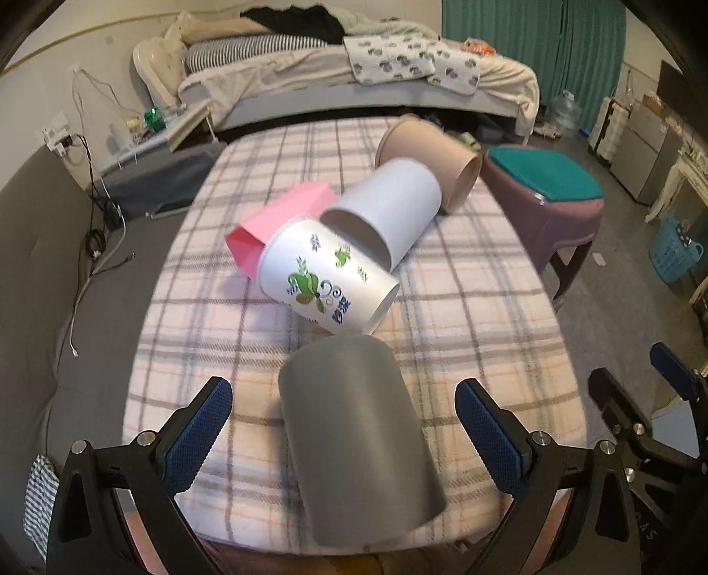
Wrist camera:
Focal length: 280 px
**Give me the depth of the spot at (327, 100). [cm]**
112.0 cm

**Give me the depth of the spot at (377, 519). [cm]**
7.4 cm

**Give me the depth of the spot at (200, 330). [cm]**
21.1 cm

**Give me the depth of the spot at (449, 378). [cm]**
18.0 cm

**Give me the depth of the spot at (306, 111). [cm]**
117.7 cm

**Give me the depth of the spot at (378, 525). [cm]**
7.2 cm

